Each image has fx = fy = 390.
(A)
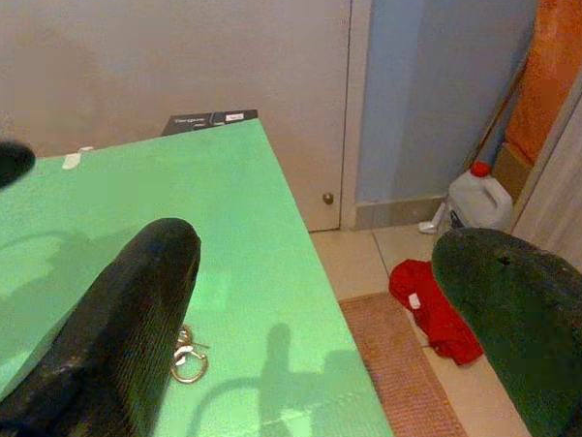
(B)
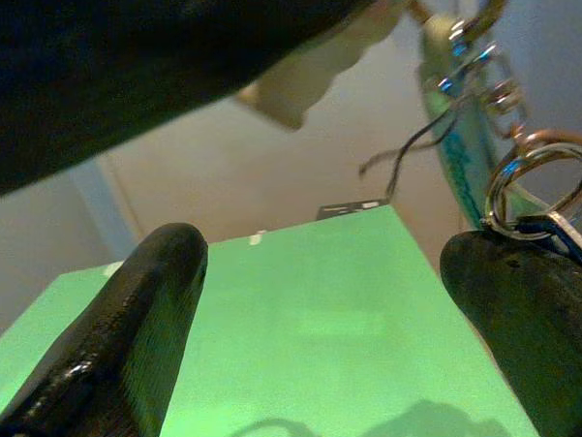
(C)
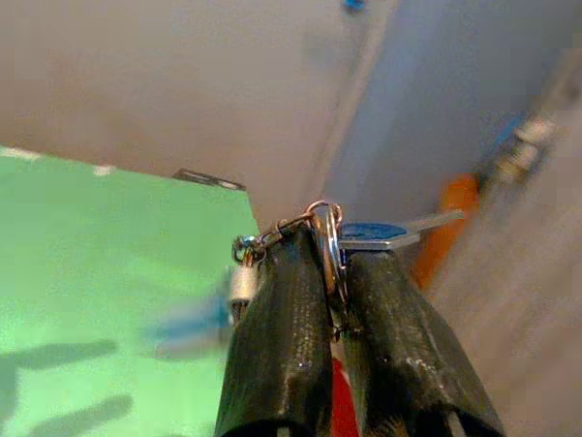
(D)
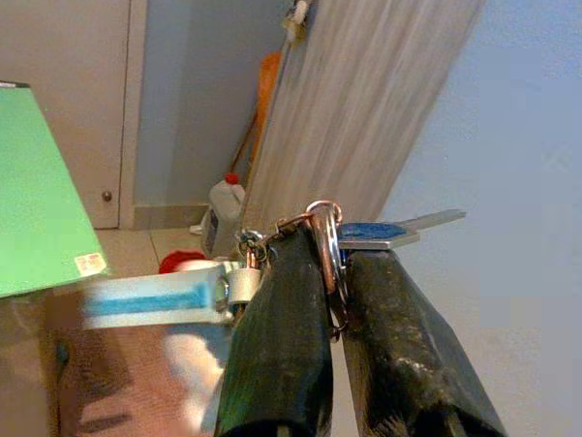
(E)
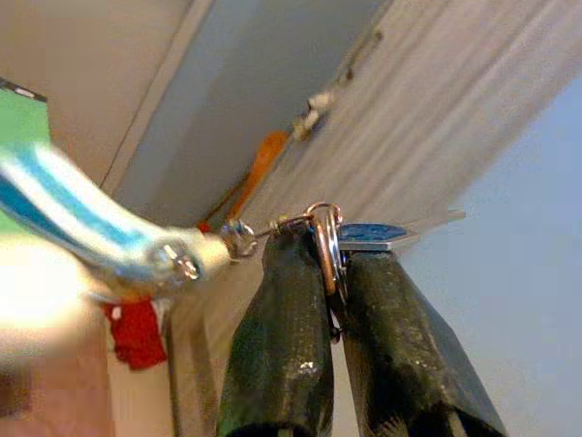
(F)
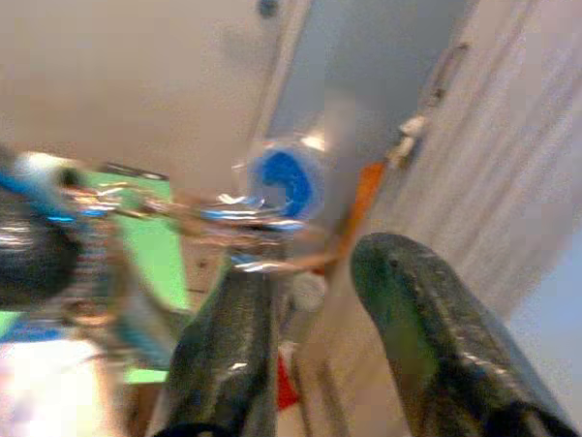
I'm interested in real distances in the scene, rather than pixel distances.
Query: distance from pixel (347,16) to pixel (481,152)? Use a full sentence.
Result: Pixel (347,16) and pixel (481,152) are 56.8 cm apart.
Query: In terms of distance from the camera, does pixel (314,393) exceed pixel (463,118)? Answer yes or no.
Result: yes
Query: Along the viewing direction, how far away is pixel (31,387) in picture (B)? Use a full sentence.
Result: Seen from the camera, pixel (31,387) in picture (B) lies at a depth of 5.5 cm.
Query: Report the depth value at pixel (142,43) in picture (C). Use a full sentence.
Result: The distance from the camera to pixel (142,43) in picture (C) comes out to 88.6 cm.
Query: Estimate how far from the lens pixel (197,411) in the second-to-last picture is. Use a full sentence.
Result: The range from the camera to pixel (197,411) in the second-to-last picture is 85.0 cm.
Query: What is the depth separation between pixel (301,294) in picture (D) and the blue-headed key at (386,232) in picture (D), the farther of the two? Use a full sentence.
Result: Taking pixel (301,294) in picture (D) as the reference, the blue-headed key at (386,232) in picture (D) is farther away by 2.1 cm.
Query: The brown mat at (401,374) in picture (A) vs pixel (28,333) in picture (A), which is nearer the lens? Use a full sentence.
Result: From the camera's viewpoint, the closer of the brown mat at (401,374) in picture (A) and pixel (28,333) in picture (A) is pixel (28,333) in picture (A).
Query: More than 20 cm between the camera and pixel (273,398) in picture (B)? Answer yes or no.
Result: yes
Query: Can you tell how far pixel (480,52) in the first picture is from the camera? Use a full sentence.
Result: The distance from the camera to pixel (480,52) in the first picture comes out to 83.4 cm.
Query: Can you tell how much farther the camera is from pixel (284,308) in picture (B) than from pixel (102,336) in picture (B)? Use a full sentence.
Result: Depth-wise, pixel (284,308) in picture (B) exceeds pixel (102,336) in picture (B) by 43.9 cm.
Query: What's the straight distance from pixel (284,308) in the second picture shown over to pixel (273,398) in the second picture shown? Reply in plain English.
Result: Straight-line distance, pixel (284,308) in the second picture shown to pixel (273,398) in the second picture shown: 13.5 cm.
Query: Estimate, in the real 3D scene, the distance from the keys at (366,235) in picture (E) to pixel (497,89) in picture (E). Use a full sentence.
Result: The real-world distance between the keys at (366,235) in picture (E) and pixel (497,89) in picture (E) is approximately 53.8 cm.
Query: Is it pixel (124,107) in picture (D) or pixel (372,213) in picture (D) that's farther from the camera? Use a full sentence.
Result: Between pixel (124,107) in picture (D) and pixel (372,213) in picture (D), the object deeper in the scene is pixel (124,107) in picture (D).
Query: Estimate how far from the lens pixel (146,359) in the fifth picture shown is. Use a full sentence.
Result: Measured from the camera, pixel (146,359) in the fifth picture shown is 104.3 cm away.
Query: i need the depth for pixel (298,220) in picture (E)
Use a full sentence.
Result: The range from the camera to pixel (298,220) in picture (E) is 9.2 cm.
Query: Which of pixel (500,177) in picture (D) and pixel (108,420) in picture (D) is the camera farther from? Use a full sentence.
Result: Of the pair pixel (500,177) in picture (D) and pixel (108,420) in picture (D), the one farther out is pixel (108,420) in picture (D).
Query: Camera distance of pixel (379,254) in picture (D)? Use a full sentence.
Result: Seen from the camera, pixel (379,254) in picture (D) lies at a depth of 8.1 cm.
